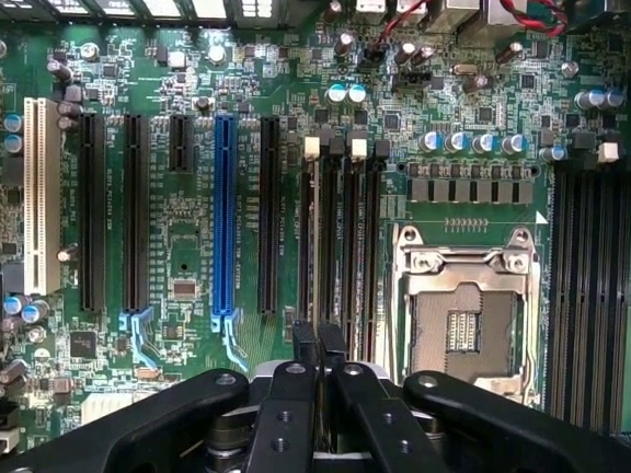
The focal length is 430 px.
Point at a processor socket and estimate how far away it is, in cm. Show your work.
Location: (463, 324)
Edges: (404, 313), (538, 316)
Size in pixels = √((538 - 404)² + (316 - 313)²) = 134 px
Real size ≈ 6.8 cm
Distance from the camera = focal length · real size / size in pixels = 430 · 6.8 / 134 = 21.8 cm
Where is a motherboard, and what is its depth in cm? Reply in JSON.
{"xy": [294, 68], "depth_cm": 20.3}
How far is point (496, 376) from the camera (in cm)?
21.0
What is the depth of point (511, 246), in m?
0.209
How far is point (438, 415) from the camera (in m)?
0.097
